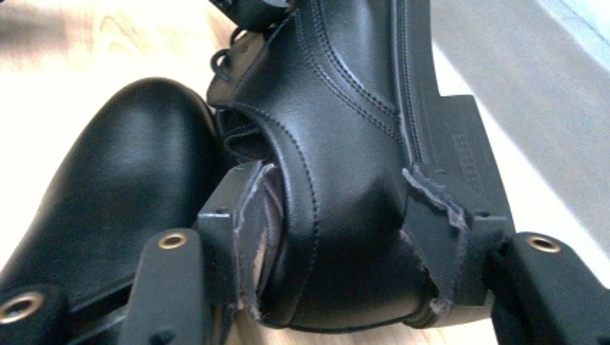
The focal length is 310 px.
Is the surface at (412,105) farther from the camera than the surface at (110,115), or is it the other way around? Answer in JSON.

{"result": "surface at (110,115)"}

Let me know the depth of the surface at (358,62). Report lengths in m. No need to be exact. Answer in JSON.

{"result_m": 0.10}

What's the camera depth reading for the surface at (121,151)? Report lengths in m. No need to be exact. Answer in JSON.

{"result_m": 0.12}

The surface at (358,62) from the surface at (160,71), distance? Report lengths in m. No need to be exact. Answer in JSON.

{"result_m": 0.17}

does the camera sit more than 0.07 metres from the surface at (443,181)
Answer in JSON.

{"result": true}

